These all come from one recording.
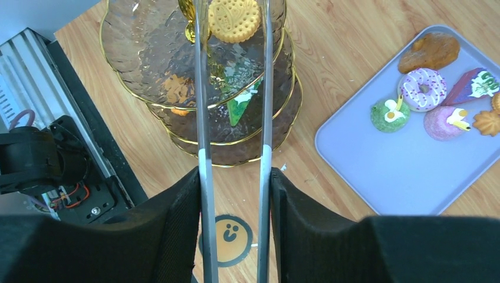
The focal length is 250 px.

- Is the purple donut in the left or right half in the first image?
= right
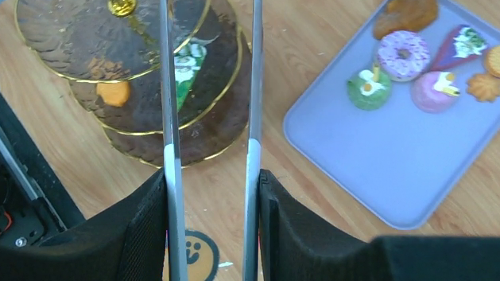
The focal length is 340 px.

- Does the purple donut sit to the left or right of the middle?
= right
